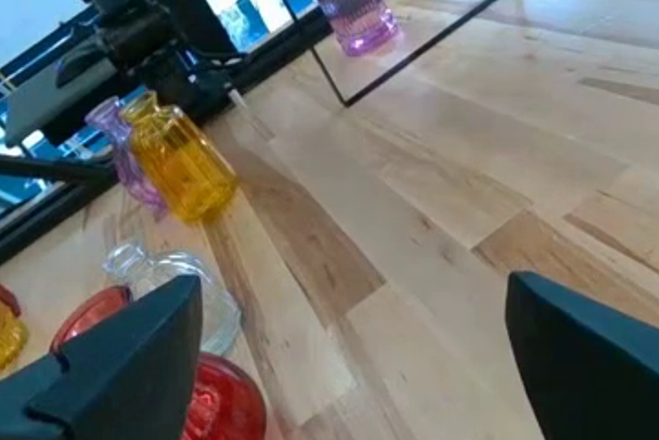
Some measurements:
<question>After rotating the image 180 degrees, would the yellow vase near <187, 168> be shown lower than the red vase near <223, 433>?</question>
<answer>yes</answer>
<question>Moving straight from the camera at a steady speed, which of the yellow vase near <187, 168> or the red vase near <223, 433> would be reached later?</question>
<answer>the yellow vase</answer>
